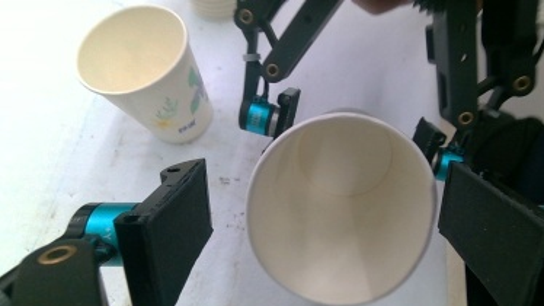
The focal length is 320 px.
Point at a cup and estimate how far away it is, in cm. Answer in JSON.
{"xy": [137, 63], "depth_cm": 23.0}
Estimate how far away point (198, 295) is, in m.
0.212
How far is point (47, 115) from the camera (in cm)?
28.3
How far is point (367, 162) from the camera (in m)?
0.146
